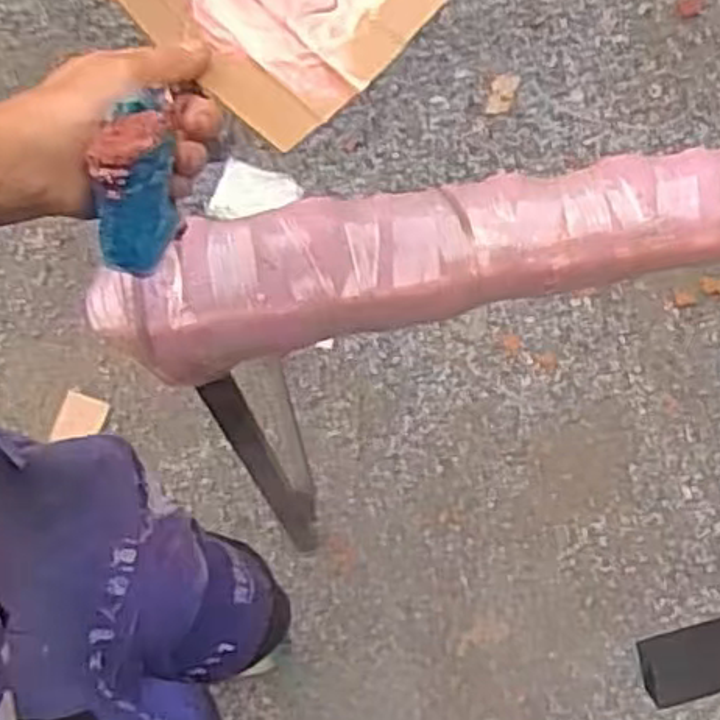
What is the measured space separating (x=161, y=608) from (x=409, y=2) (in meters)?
0.433

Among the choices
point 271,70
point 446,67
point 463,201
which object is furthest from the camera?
point 446,67

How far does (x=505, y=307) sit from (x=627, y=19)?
487 millimetres

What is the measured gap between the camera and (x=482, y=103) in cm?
140.8

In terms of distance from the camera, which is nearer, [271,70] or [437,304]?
[271,70]

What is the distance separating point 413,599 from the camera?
4.197ft

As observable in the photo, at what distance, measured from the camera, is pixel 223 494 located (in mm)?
1328

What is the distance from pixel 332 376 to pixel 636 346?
0.429 m

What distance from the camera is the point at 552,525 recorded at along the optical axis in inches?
50.81

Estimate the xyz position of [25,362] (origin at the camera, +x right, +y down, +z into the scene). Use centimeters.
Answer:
(-46.9, 0.5, 140.4)

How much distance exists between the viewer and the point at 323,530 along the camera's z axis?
1.313 meters

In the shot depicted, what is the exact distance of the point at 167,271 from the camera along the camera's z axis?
756mm

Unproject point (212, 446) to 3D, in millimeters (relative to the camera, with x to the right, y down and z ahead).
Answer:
(-201, 120, 1342)

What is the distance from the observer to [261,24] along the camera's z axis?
0.559m

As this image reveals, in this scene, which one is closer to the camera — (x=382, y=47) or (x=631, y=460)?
(x=382, y=47)

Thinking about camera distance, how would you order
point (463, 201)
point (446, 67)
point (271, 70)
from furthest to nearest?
1. point (446, 67)
2. point (463, 201)
3. point (271, 70)

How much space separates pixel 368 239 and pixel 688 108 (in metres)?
0.838

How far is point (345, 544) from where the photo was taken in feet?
4.287

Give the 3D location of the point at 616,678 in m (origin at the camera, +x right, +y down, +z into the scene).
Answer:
(0.342, 0.425, 1.247)

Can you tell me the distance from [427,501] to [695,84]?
2.401ft

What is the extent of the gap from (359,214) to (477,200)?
9.7cm

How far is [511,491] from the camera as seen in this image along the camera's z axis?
1305mm

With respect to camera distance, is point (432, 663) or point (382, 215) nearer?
point (382, 215)
